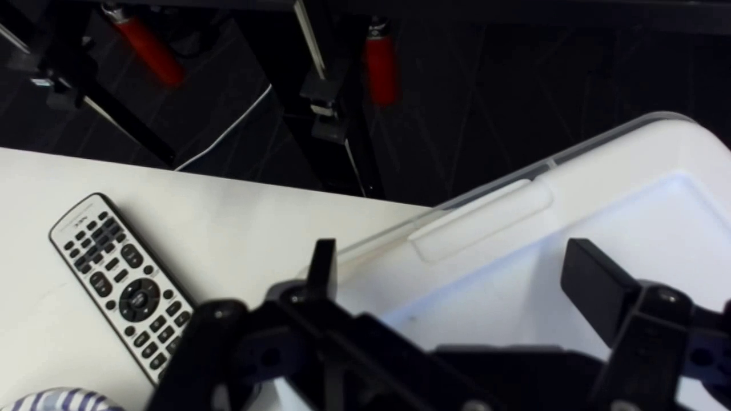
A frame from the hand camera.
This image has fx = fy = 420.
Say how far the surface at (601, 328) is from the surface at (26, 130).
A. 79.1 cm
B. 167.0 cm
B.

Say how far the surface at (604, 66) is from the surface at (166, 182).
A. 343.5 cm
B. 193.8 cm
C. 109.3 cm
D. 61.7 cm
C.

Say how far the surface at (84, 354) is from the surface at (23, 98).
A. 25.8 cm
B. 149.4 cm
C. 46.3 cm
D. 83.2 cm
B.

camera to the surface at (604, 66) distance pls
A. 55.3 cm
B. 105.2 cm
B.

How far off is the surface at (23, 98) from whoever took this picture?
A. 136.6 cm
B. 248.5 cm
A.

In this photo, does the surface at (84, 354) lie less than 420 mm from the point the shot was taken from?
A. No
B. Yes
B.

